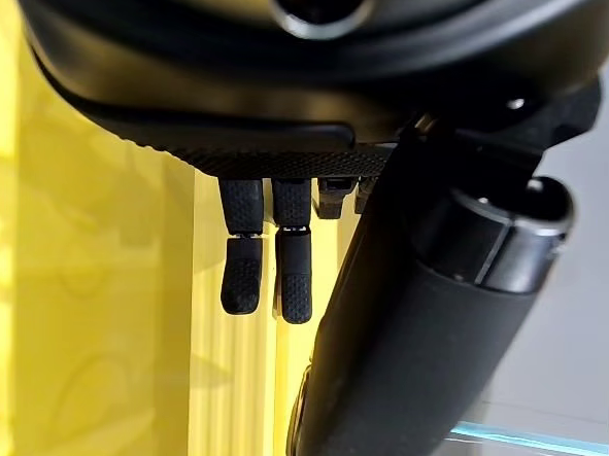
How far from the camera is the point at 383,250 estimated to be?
6.0cm

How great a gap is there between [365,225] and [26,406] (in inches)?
7.34

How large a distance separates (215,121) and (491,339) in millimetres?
67

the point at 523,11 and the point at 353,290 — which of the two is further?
the point at 353,290

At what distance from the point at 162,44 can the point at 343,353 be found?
0.217 feet

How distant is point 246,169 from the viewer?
9.2 cm

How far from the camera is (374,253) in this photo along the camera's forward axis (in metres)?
0.062

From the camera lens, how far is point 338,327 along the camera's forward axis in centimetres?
7.0

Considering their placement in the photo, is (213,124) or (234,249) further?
(234,249)

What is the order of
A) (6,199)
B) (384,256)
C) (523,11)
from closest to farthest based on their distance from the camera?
(523,11) → (384,256) → (6,199)

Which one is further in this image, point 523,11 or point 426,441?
point 426,441

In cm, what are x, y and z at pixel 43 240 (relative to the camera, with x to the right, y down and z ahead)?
(-13.0, 0.6, 16.1)

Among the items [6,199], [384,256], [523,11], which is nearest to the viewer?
[523,11]

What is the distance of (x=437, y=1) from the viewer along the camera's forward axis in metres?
0.040

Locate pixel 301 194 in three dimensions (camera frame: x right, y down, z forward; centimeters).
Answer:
(-0.1, -1.7, 15.7)

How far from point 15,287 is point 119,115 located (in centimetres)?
13.9

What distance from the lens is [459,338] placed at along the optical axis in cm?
5.8

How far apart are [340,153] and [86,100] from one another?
5.3cm

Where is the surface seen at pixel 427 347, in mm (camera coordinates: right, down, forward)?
(24, 24, 60)

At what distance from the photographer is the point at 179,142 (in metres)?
0.069

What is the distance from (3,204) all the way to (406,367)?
183mm

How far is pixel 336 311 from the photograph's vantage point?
0.237 feet

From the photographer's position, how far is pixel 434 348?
0.060 m
